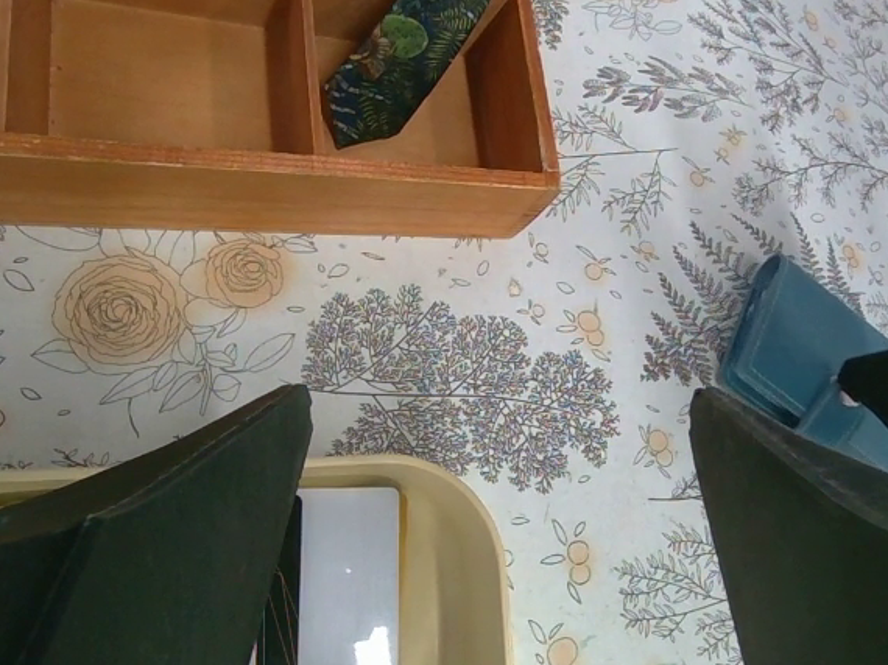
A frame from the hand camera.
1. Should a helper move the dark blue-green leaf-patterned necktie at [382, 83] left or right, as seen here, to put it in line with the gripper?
right
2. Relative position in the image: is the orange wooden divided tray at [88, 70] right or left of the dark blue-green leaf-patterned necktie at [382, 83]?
left
